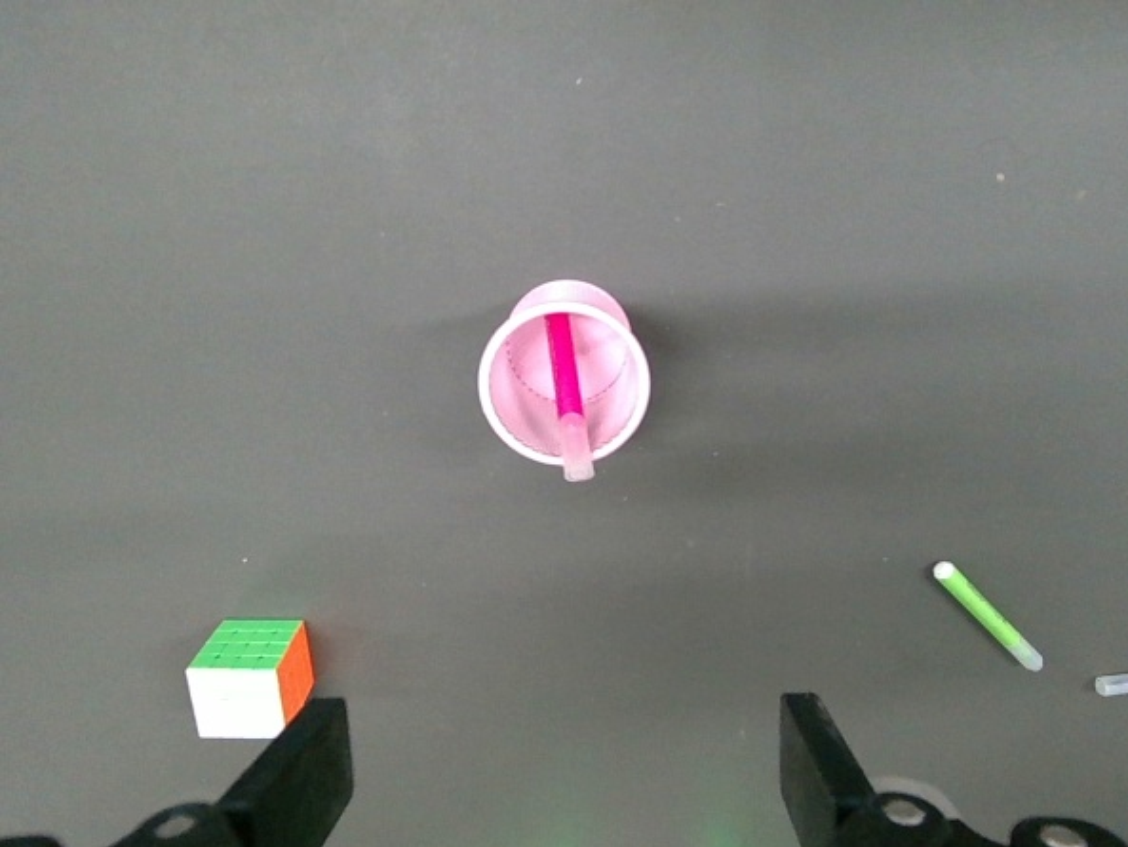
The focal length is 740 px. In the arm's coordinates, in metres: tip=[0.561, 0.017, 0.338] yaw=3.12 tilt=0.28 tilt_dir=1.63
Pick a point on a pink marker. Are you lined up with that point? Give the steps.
Pink marker: pixel (573, 427)
Spot straight below the gripper: (583, 420)
Error right in the picture ≈ -0.005 m
Error up in the picture ≈ -0.003 m
Picture right, in the arm's axes = (cos(yaw), sin(yaw)) = (cos(3.12), sin(3.12)) = (-1.000, 0.022)
Picture up, in the arm's axes = (-sin(yaw), cos(yaw)) = (-0.022, -1.000)
Move = error right * picture right + error up * picture up = -0.005 * (-1.000, 0.022) + (-0.003) * (-0.022, -1.000) = (0.005, 0.003) m
Target = tip + move = (0.561, 0.017) + (0.005, 0.003) = (0.566, 0.020) m
Distance to move = sqrt(0.005^2 + 0.003^2) = 0.006 m
Lined up (within 0.02 m)? 0.006 < 0.02, so yes
